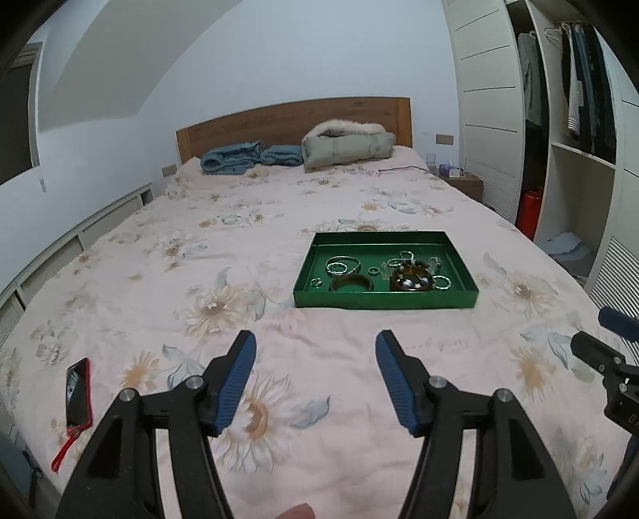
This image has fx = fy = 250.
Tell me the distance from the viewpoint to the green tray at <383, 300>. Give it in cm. 35.7 centimetres
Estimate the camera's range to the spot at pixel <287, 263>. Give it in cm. 50.4 centimetres
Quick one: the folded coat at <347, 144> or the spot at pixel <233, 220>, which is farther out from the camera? the folded coat at <347, 144>
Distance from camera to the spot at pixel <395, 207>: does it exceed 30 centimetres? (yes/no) yes
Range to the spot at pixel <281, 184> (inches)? 46.3 inches
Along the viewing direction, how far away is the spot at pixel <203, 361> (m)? 0.304 metres
